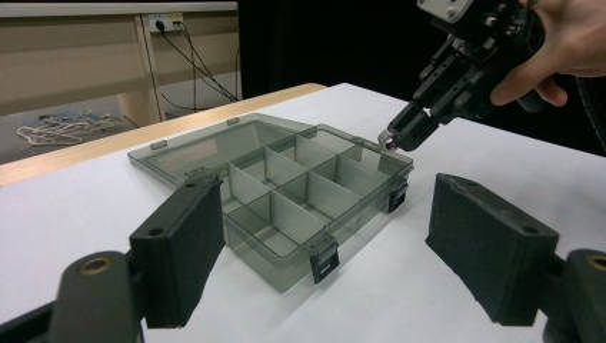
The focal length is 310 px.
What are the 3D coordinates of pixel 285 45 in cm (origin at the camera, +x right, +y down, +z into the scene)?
(-7.9, -57.0, 139.0)

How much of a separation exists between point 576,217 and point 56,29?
1707 millimetres

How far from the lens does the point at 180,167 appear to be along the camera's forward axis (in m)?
0.364

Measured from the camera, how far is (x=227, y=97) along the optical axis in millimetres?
2237

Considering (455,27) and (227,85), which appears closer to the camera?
(455,27)

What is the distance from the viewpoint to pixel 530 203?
347 mm

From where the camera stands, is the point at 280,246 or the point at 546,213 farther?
the point at 546,213

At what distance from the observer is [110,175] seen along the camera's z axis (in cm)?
34.9

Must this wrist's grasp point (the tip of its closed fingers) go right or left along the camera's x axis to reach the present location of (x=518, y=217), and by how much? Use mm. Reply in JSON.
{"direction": "right", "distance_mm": 42}

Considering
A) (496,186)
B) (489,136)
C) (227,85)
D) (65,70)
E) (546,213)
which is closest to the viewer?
(546,213)

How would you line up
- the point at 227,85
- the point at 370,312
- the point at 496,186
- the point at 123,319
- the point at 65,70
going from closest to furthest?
1. the point at 123,319
2. the point at 370,312
3. the point at 496,186
4. the point at 65,70
5. the point at 227,85

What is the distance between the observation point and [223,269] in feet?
0.814

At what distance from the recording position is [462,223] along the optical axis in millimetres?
87

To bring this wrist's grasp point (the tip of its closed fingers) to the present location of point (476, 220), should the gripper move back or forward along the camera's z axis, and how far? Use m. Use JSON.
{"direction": "back", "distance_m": 0.032}

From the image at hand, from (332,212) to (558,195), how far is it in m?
0.282

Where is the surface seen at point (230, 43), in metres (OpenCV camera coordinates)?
(-0.426, -0.760, 1.831)

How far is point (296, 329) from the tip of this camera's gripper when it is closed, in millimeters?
138

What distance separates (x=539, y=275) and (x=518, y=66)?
9.00 inches

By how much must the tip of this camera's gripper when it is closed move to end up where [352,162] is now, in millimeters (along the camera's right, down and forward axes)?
(42, -17, 209)

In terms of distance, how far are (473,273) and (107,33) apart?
171.6 cm

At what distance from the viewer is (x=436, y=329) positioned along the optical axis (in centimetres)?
21.4

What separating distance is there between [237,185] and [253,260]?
0.089 m

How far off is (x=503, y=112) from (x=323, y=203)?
2.722 feet

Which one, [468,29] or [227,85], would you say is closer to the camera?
[468,29]

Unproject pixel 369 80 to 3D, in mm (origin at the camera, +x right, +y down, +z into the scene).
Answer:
(256, -350, 1190)

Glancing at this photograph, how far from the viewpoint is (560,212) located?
1.105ft

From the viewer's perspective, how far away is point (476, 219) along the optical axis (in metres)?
0.081
